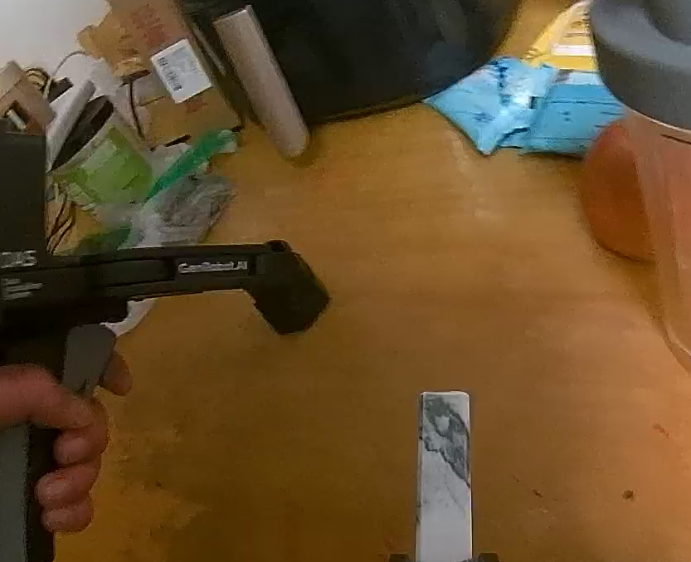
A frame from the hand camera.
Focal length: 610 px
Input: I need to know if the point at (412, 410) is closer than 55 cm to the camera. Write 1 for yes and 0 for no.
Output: 1
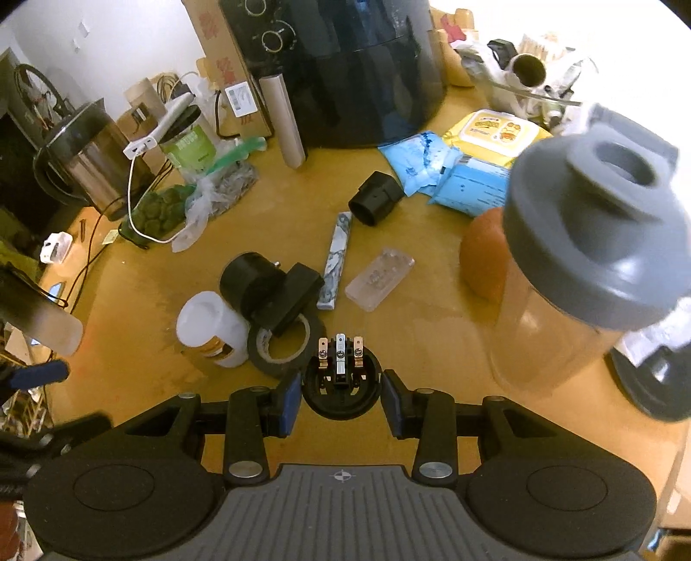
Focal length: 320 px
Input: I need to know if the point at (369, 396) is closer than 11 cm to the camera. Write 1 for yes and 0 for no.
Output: 0
